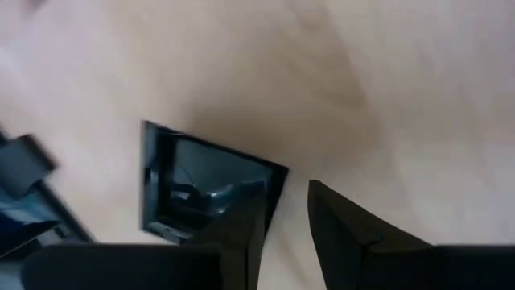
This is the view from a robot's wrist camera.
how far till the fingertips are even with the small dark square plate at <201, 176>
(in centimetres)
1.8 centimetres
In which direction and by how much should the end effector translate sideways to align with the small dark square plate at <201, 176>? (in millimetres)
38 millimetres left
